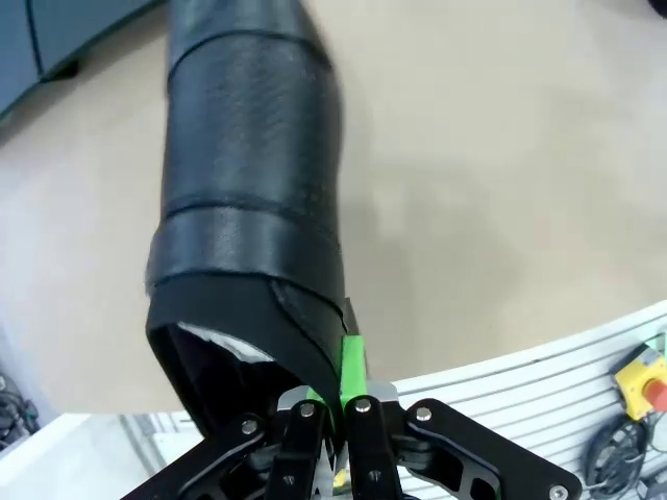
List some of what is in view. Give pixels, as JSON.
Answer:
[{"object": "glossy black shoe", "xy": [250, 189]}]

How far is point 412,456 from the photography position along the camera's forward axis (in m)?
0.097

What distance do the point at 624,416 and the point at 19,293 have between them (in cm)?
90.0

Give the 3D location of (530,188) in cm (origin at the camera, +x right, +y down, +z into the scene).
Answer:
(16.4, -5.7, 28.4)

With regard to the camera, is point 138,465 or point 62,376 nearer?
point 62,376

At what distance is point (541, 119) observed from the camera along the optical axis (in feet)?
0.893

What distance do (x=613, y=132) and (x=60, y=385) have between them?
0.698 metres

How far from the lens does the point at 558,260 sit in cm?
29.0

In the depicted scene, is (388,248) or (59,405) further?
(59,405)

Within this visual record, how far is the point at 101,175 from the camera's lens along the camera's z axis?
33.4cm

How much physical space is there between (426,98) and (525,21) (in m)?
0.125

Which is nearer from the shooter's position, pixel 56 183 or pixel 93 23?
pixel 93 23

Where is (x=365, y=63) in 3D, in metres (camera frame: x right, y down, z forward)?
(0.025, -0.160, 0.285)

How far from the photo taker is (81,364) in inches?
15.00

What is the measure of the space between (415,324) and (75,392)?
17.09 inches

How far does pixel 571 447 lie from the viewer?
454 millimetres

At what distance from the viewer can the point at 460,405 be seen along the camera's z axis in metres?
0.466

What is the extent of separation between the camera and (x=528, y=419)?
1.495ft
